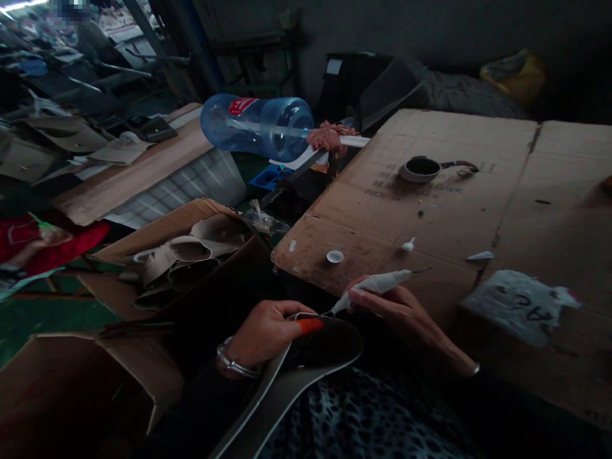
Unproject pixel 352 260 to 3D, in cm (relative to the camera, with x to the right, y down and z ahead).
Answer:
(8.6, 8.0, 39.8)

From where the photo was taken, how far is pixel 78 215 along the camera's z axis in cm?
64.8

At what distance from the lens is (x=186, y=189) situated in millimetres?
940

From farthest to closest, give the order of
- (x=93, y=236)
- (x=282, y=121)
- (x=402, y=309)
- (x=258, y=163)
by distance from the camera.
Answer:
1. (x=258, y=163)
2. (x=93, y=236)
3. (x=282, y=121)
4. (x=402, y=309)

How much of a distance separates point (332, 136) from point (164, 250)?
931mm

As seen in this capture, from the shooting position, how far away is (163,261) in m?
0.831

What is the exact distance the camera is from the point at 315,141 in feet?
2.089

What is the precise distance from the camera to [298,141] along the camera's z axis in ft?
2.195

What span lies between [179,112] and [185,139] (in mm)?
347

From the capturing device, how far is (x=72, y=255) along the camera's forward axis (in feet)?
2.316

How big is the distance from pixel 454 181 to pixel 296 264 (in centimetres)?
41.5

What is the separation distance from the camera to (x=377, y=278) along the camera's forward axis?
276 mm

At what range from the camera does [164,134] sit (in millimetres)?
925

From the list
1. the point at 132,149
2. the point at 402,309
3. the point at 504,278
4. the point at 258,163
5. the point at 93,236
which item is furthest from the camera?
the point at 258,163

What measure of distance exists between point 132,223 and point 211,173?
1.622 feet

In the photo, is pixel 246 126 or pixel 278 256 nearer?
pixel 278 256

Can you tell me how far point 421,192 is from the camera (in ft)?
1.518

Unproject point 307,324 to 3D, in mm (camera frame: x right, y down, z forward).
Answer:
(0, 169, 271)

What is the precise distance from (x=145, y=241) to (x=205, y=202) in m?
0.390

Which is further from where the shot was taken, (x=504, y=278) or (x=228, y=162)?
(x=228, y=162)

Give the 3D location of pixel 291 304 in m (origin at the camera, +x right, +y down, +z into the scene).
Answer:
(-0.021, 0.140, 0.284)

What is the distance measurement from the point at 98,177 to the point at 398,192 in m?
1.207

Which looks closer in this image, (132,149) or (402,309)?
(402,309)
